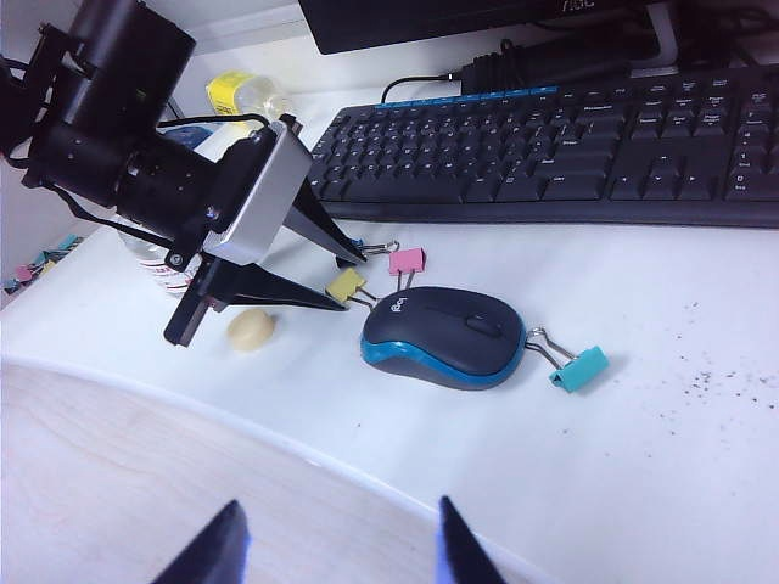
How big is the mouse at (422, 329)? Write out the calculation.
True span ≈ 8.9 cm
Edges: (368, 317), (522, 353)
Span in the image = √((522 - 368)² + (353 - 317)²) = 158 px
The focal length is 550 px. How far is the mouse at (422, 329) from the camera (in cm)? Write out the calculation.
Depth = focal length · true span / span in the image = 550 · 8.9 / 158 = 31.0 cm
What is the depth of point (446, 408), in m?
0.30
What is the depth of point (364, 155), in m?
0.49
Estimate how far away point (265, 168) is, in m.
0.27
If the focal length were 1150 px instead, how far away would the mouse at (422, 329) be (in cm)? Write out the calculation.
Depth = focal length · true span / span in the image = 1150 · 8.9 / 158 = 64.8 cm
